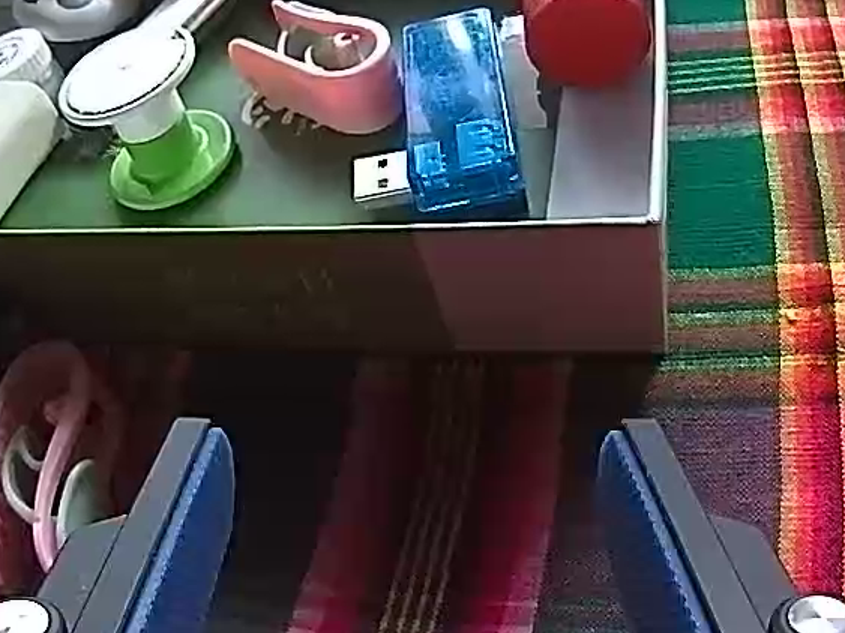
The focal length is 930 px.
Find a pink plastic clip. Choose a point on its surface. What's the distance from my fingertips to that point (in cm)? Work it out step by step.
Where the fingertips would meet: pixel (413, 466), depth ≈ 12.9 cm
Pink plastic clip: pixel (333, 68), depth ≈ 22.4 cm
Forward = object depth - fingertip depth = 22.4 - 12.9 = 9.5 cm
Right of the fingertips ≈ -1.9 cm
Down from the fingertips ≈ -7.2 cm
Distance = sqrt(forward^2 + right^2 + down^2) = sqrt(9.5^2 + (-1.9)^2 + (-7.2)^2) = 12.1 cm
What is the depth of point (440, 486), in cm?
15.3
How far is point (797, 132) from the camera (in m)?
0.184
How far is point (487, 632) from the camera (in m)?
0.133
